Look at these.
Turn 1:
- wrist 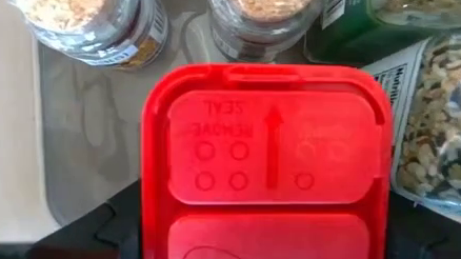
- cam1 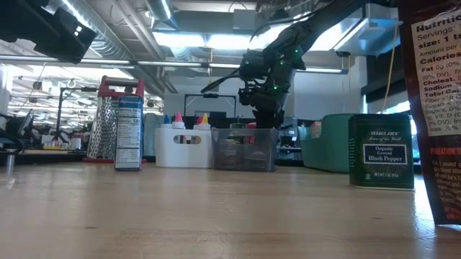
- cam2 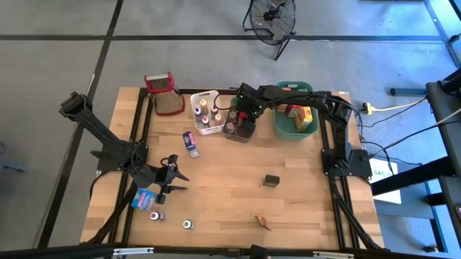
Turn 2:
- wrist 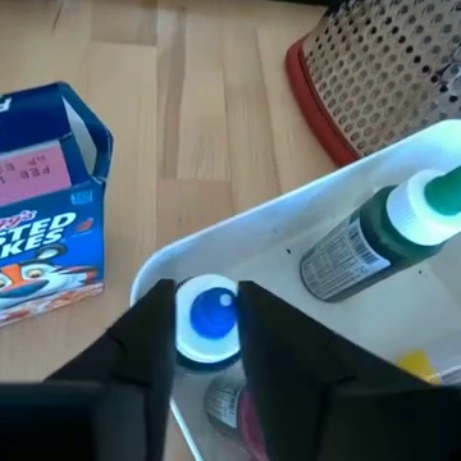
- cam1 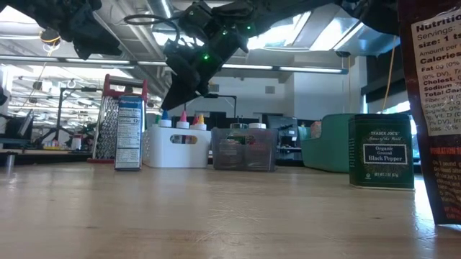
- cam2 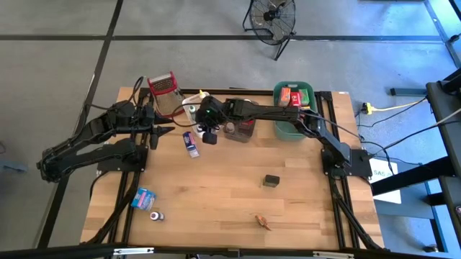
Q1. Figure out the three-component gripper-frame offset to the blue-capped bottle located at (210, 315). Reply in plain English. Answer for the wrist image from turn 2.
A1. Travel 0 cm right, 1 cm down and 1 cm forward.

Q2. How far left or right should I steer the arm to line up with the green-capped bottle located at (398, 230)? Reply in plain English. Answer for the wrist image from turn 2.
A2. Looks like 8 cm right.

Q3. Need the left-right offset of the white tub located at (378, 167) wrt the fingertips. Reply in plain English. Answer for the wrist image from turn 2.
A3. Something like 9 cm right.

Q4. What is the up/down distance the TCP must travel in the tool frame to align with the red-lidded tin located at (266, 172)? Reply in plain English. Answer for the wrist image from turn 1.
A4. Move 2 cm up.

